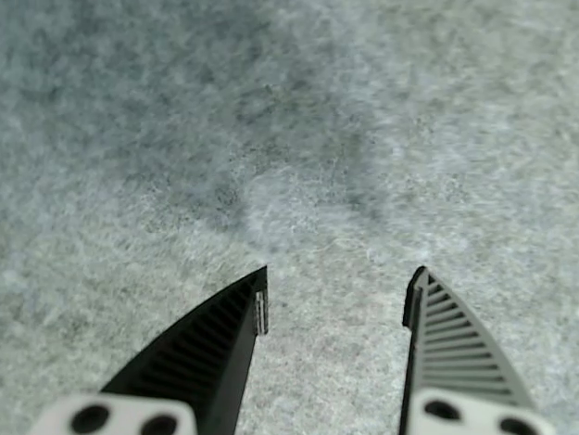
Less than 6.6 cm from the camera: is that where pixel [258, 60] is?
no
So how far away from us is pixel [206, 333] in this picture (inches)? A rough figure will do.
4 in
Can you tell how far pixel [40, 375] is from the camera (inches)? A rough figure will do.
6 in
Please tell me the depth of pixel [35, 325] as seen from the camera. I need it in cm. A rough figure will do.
15 cm
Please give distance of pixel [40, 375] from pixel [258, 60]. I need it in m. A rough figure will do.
0.13 m
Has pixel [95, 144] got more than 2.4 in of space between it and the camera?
yes
